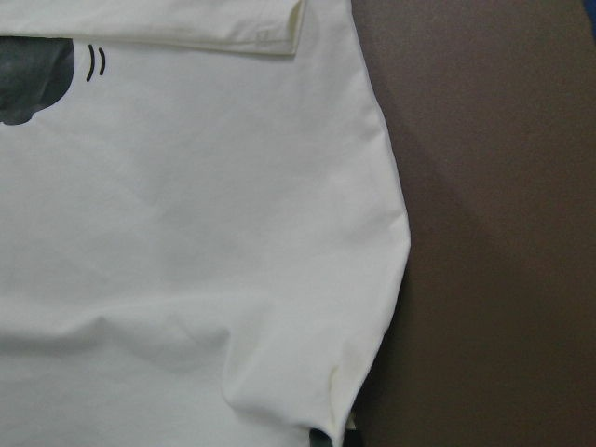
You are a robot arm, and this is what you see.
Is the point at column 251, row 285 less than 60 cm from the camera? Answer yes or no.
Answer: yes
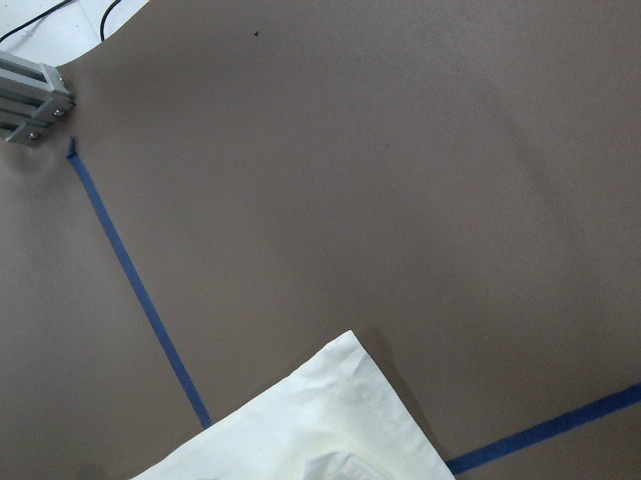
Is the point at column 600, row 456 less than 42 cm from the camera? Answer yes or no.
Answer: yes
